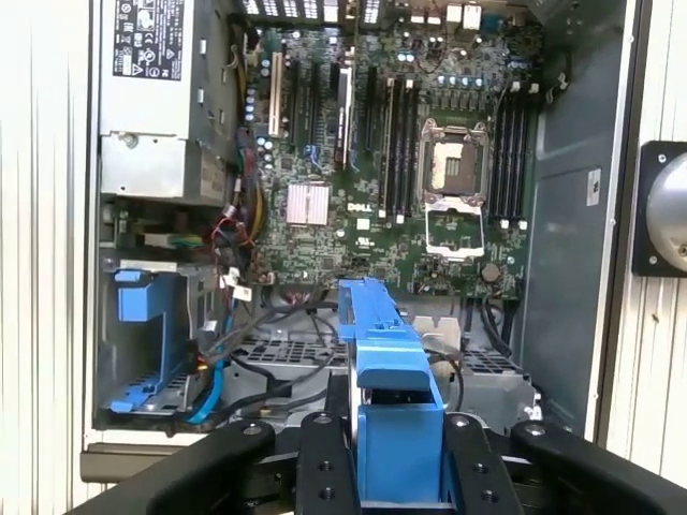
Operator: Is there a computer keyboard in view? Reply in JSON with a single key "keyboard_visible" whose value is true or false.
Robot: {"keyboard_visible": false}
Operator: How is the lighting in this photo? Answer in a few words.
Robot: Bright and fairly even
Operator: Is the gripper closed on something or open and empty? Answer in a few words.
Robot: Closed on a blue object
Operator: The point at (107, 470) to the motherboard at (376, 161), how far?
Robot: 38.2 centimetres
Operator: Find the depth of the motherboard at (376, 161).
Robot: 47.5 centimetres
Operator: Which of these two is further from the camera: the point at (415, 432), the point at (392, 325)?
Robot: the point at (392, 325)
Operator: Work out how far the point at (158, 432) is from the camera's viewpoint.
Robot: 32.8 centimetres
